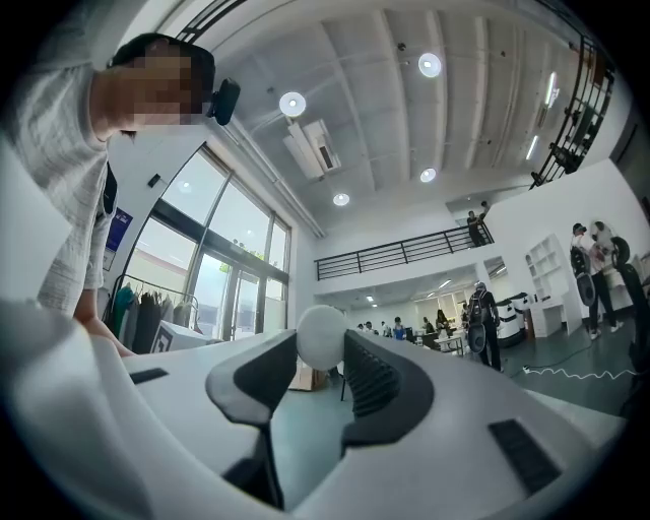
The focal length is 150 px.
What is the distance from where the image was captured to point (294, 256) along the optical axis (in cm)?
449.7

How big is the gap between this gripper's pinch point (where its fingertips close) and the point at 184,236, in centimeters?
292.9

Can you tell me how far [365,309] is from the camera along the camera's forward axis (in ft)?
24.391

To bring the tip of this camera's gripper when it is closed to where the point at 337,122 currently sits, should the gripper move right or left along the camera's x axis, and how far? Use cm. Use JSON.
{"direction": "right", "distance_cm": 37.5}

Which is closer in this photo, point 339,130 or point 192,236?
point 192,236

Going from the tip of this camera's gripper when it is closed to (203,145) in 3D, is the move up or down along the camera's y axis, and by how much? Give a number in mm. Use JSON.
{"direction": "up", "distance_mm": 2292}

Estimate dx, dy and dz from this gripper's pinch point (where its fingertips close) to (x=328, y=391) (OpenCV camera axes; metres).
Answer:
(0.084, 2.413, 2.150)

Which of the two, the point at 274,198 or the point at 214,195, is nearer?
the point at 214,195

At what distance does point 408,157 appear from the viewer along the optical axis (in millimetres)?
4328

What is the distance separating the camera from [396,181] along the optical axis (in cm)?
533.6

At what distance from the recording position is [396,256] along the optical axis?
4638mm

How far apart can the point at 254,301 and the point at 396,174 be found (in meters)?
6.158

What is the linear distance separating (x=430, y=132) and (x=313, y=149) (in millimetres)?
3931

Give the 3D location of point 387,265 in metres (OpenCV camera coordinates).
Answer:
(2.004, 0.310, 4.668)

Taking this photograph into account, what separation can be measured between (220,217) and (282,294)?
2.463 metres

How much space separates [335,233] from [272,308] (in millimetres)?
3577

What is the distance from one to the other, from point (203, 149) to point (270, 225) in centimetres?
243.5

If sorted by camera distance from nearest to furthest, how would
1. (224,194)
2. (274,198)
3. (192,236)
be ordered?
(192,236), (224,194), (274,198)

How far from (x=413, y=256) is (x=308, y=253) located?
3440 millimetres

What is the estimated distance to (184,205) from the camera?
6.544 ft

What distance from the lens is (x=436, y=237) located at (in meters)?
4.313

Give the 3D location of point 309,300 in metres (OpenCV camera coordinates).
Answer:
(-0.461, 1.358, 4.591)

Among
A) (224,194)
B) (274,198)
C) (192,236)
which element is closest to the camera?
(192,236)

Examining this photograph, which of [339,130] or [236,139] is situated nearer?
[236,139]

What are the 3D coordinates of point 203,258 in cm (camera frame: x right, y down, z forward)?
(-201.7, 4.5, 218.7)

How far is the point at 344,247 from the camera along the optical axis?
544.7 centimetres

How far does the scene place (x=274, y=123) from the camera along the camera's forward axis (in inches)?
121.30
